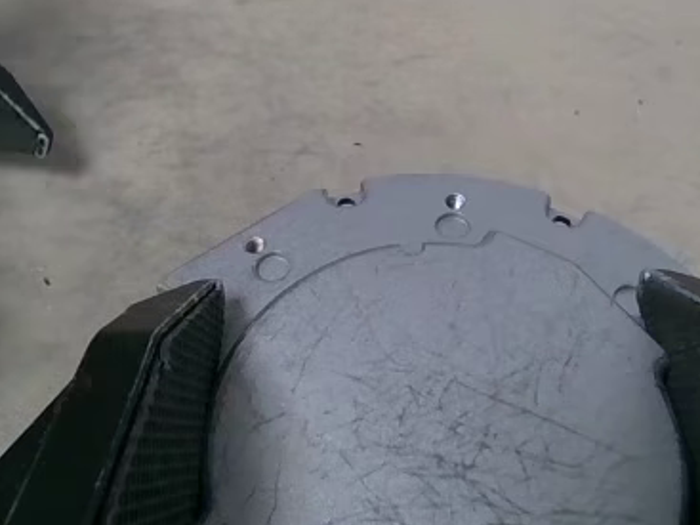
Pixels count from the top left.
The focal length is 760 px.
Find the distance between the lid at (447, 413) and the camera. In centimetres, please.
9.3 cm.
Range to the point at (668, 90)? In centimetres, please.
18.7 cm.
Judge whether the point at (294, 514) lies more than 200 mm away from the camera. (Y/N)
N.
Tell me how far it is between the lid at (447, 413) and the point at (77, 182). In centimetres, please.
10.7 cm.
